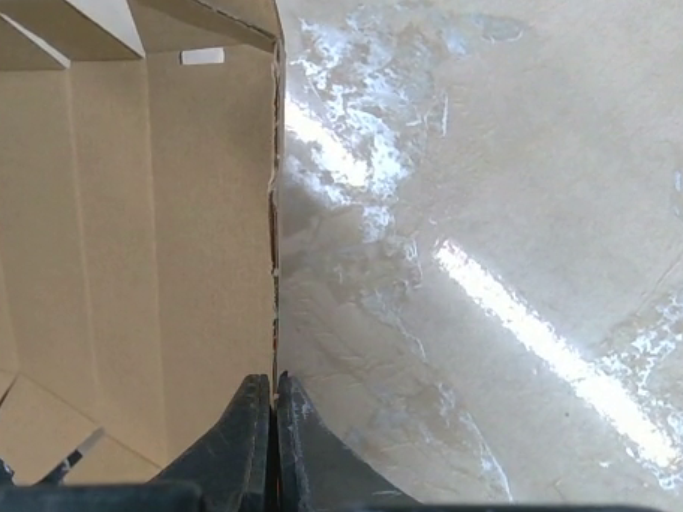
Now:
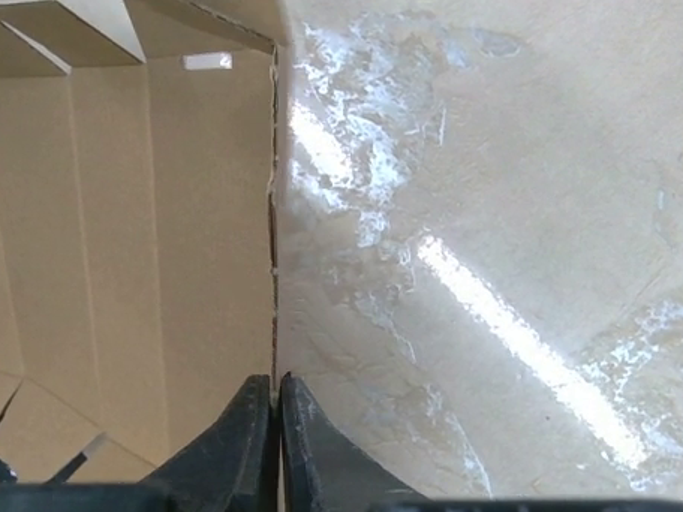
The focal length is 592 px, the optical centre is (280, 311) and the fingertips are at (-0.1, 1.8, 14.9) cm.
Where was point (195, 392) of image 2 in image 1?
[191, 390]
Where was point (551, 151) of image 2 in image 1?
[560, 136]
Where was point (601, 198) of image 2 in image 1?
[614, 182]
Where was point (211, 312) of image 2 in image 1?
[205, 309]
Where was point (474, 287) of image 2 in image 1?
[483, 280]
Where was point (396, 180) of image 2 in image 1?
[399, 173]
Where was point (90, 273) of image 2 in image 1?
[88, 269]
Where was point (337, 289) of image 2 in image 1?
[343, 288]
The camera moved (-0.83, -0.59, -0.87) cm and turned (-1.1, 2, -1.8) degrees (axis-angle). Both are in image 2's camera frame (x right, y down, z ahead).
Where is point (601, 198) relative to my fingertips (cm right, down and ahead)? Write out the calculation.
Match in image 1: (614, 182)
Lens distortion: small
Without the rotation = (614, 182) rotated by (1.1, -2, 1.8) degrees = (593, 183)
Parallax in y = 183 - 198 = -15 px
Pixels from centre = 183 - 311 = -128 px
Depth = (focal length · move down - pixels from centre · move ahead) / parallax = (592 · (-0.59) - (-128) · (-0.87)) / (-15) = (-349.28 - 111.36) / (-15) = -460.64 / (-15) = 30.7 cm
Right of the camera ≈ 16.9 cm
Down from the camera ≈ -6.0 cm
Offset = (right, down, depth) - fingertips = (16.9, -6.0, 30.7) - (-0.1, 1.8, 14.9) = (17.0, -7.8, 15.8) cm
If I closed now, would that point be between the fingertips? no
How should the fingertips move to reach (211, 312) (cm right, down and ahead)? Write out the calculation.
Match in image 1: (205, 309)
Lens distortion: small
Without the rotation = (205, 309) rotated by (1.1, -2, 1.8) degrees = (184, 295)
Parallax in x = 184 - 211 = -27 px
Pixels from centre = 184 - 280 = -96 px
Depth = (focal length · move right - pixels from centre · move ahead) / parallax = (592 · (-0.83) - (-96) · (-0.87)) / (-27) = (-491.36 - 83.52) / (-27) = -574.88 / (-27) = 21.3 cm
Right of the camera = (x - centre x) · depth / focal length = (211 - 280) · 21.3 / 592 = -2.5 cm
Down from the camera = (y - centre y) · depth / focal length = (312 - 311) · 21.3 / 592 = 0.0 cm
Offset = (right, down, depth) - fingertips = (-2.5, 0.0, 21.3) - (-0.1, 1.8, 14.9) = (-2.4, -1.8, 6.4) cm
If I closed now, would that point be between the fingertips? no
